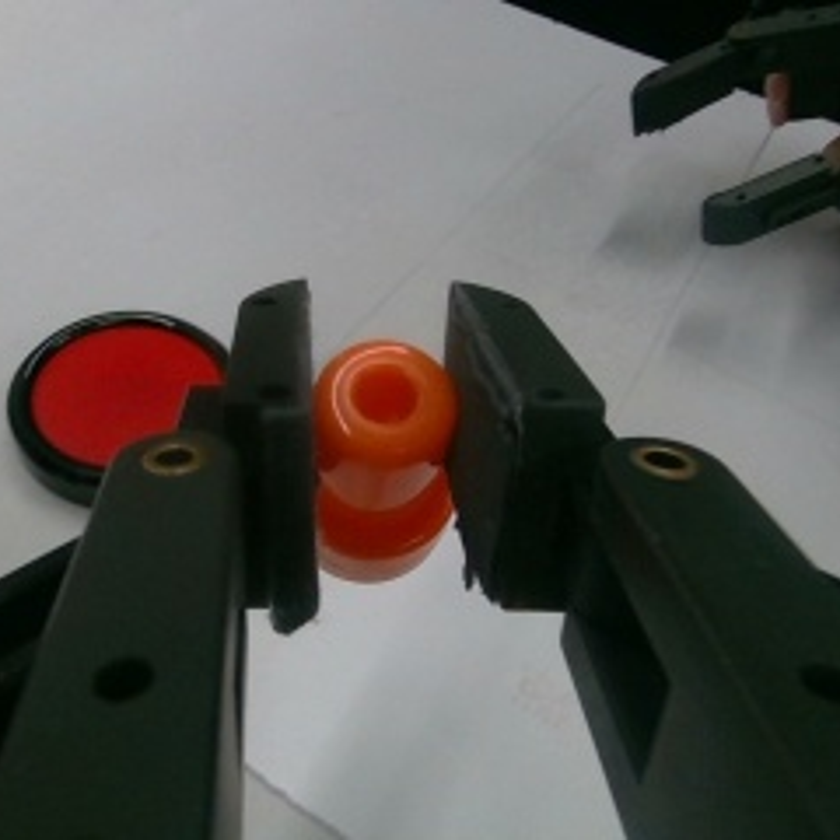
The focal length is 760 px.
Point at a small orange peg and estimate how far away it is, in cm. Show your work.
Pixel: (383, 390)
Opposite edges: (386, 344), (386, 579)
Apparent span = 579 - 344 = 235 px
Physical span: about 3.5 cm
Distance from the camera = focal length * physical span / apparent span = 760 * 3.5 / 235 = 11.3 cm
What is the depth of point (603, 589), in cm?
7.9
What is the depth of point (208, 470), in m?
0.076
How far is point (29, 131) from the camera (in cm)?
32.1
